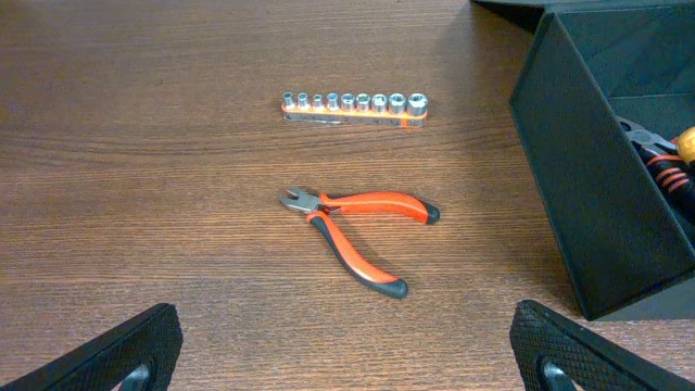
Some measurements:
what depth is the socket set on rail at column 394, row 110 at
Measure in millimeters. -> 283
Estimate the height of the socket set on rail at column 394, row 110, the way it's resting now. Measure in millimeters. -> 22
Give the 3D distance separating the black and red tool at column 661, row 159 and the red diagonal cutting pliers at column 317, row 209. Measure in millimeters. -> 241
